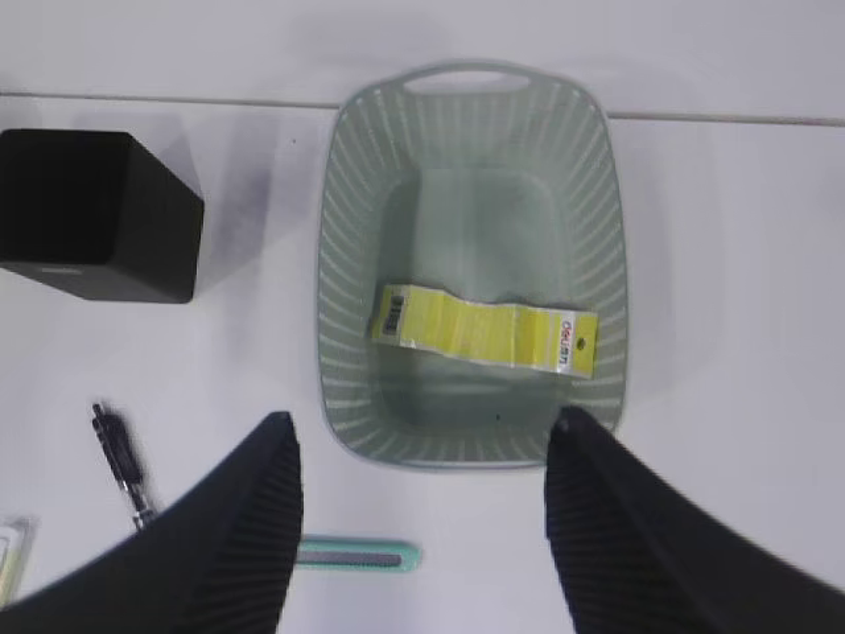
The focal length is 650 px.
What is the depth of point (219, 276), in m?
0.428
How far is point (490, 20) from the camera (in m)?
0.455
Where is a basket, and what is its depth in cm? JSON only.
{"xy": [473, 190], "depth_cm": 42.8}
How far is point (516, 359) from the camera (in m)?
0.388
